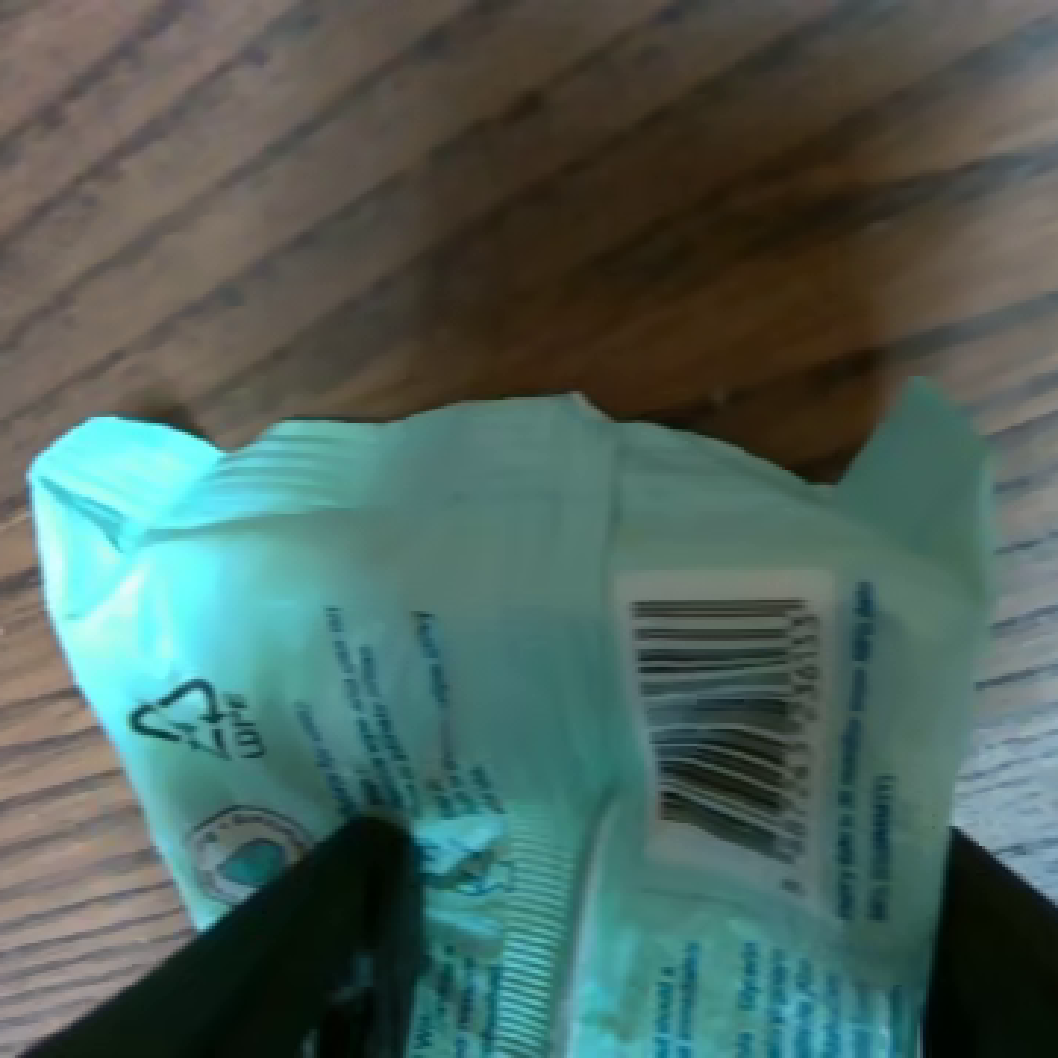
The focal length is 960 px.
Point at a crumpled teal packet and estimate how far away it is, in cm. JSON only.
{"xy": [504, 648], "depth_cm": 7.4}
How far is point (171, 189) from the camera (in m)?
0.082
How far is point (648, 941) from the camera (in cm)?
8.0
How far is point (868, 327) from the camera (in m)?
0.081
